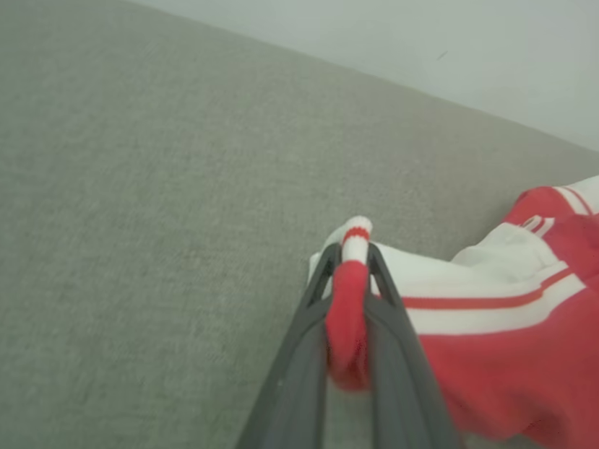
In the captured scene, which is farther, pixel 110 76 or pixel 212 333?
pixel 110 76

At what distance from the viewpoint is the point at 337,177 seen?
9.43 inches

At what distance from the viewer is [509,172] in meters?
0.310

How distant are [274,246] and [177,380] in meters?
0.079

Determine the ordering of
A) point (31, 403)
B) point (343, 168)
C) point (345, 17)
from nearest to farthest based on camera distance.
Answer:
point (31, 403), point (343, 168), point (345, 17)

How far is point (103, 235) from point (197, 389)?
0.284ft

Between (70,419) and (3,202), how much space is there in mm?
108

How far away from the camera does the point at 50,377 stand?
140 millimetres

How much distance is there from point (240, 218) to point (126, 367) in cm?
9.0

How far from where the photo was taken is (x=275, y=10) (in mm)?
499

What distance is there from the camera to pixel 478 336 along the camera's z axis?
0.138 meters

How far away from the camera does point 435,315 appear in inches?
5.52

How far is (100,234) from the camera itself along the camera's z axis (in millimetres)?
177

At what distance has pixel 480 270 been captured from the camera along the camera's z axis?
0.537ft

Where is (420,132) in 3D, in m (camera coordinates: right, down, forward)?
(0.111, -0.084, 0.313)

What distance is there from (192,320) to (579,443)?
189mm

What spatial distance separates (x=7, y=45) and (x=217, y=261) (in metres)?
0.222

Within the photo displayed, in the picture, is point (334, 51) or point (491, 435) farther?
point (334, 51)

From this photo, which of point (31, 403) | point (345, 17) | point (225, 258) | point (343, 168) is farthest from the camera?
point (345, 17)

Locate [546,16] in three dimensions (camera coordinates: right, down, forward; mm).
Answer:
(355, -305, 470)

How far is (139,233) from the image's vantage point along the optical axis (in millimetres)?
182

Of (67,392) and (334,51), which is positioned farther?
(334,51)

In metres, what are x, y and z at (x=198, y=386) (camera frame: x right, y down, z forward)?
(-0.042, 0.068, 0.147)
